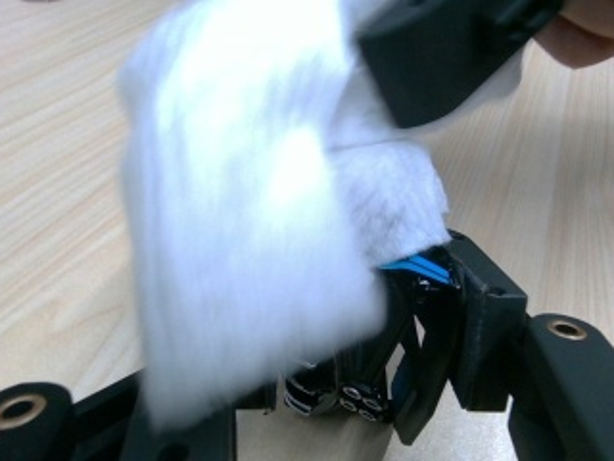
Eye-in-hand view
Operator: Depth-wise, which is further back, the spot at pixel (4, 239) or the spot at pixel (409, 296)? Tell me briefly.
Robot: The spot at pixel (4, 239) is further.
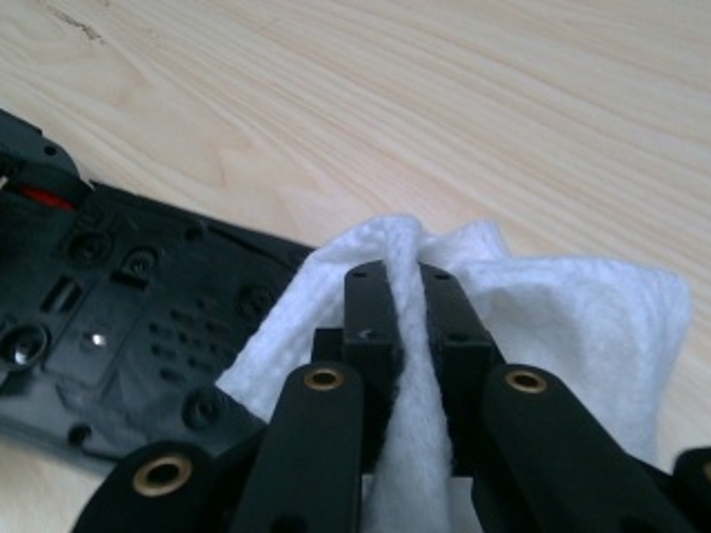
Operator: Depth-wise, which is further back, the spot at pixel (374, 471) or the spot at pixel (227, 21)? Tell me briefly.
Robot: The spot at pixel (227, 21) is further.
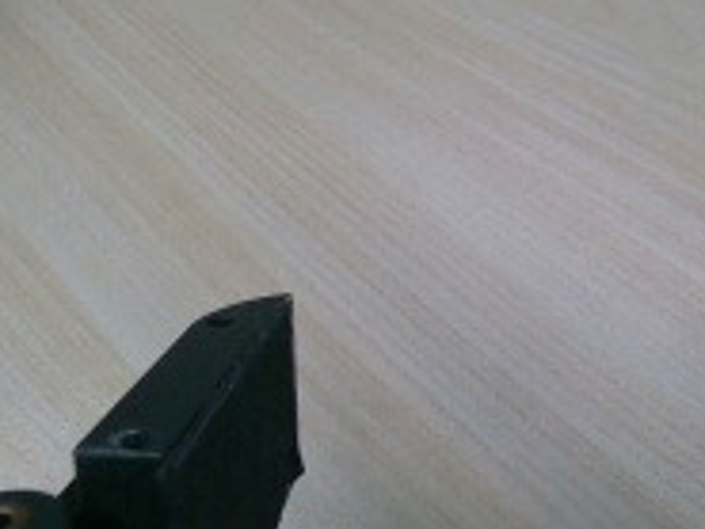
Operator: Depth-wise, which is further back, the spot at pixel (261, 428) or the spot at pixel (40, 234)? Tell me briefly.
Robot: The spot at pixel (40, 234) is further.
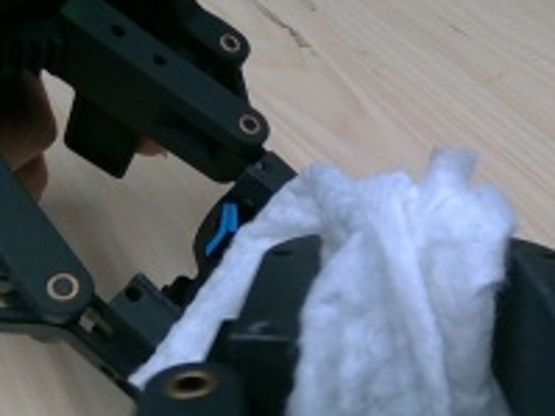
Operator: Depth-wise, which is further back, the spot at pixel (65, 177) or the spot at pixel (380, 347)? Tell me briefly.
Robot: The spot at pixel (65, 177) is further.
